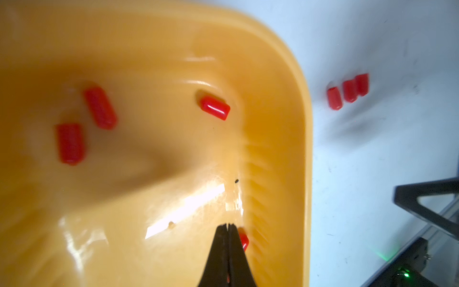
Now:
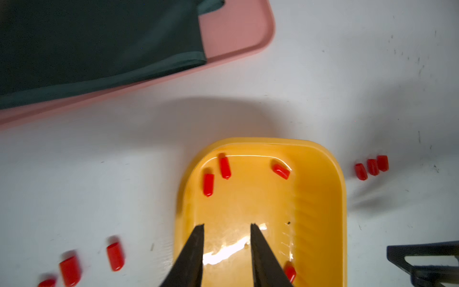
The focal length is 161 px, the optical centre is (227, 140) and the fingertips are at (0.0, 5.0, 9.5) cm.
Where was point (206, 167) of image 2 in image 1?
[59, 111]
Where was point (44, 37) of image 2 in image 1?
out of view
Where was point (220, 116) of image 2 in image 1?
out of view
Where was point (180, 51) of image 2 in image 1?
out of view
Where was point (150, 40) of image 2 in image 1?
out of view
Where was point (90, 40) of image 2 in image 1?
out of view
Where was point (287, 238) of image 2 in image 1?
[235, 202]
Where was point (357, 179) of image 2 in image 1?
[330, 109]
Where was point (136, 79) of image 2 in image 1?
out of view
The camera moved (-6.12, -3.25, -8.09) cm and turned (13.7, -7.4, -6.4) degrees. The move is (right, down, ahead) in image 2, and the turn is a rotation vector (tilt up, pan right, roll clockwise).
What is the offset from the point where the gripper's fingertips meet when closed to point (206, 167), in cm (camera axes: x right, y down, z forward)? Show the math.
In image 1: (59, 111)
Lens distortion: small
Corrected for the turn = (59, 111) rotated by (-13.7, 7.4, 6.4) degrees = (102, 136)
Disparity in x = 102 − 206 = -104 px
Pixels from centre = 102 − 227 = -125 px
Depth = (focal length × move right − pixels from centre × move ahead) ÷ disparity = (161 × (-6.12) − (-125) × (-8.09)) ÷ (-104) = (-985.32 − 1011.25) ÷ (-104) = -1996.57 ÷ (-104) = 19.2 cm
Right of the camera ≈ -2.5 cm
Down from the camera ≈ 3.0 cm
Offset = (right, down, depth) − fingertips = (-2.5, 3.0, 19.2) − (0.0, 5.0, 9.5) = (-2.5, -2.0, 9.7) cm
Between the fingers? no
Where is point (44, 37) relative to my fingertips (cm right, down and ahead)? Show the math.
In image 1: out of view, so can't triangulate
Depth by eye ≈ 15.1 cm
Right of the camera ≈ -17.3 cm
Down from the camera ≈ -9.1 cm
Offset = (right, down, depth) − fingertips = (-17.3, -9.1, 15.1) − (0.0, 5.0, 9.5) = (-17.3, -14.1, 5.6) cm
Between the fingers? no
